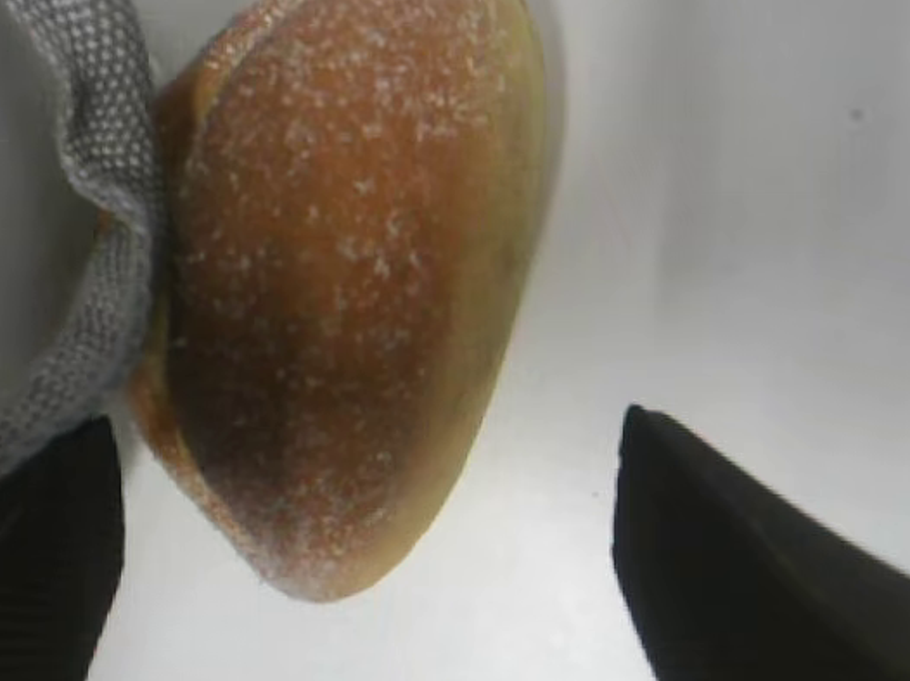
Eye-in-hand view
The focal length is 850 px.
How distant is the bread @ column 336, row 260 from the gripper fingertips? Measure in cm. 3.1
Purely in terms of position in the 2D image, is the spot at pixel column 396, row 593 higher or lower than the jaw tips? lower
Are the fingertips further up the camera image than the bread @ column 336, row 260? no
